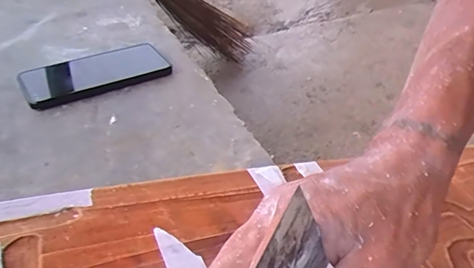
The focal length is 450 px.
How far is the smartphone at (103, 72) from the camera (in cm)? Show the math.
Edge pixels: (22, 92), (164, 58)
Physical span parallel to the image plane ≈ 18.2 cm
Span in pixels = √((164 − 22)² + (92 − 58)²) = 146 px
Distance from the camera = focal length × physical span / span in pixels = 450 × 18.2 / 146 = 56.1 cm
